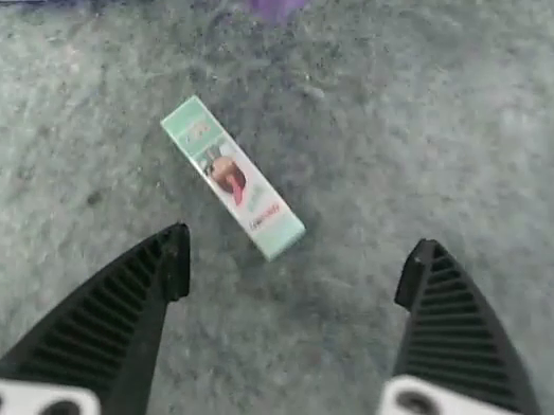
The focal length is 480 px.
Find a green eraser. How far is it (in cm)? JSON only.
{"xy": [238, 184], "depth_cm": 16.8}
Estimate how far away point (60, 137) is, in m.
0.191
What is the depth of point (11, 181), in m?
0.188
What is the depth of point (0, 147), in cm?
19.2
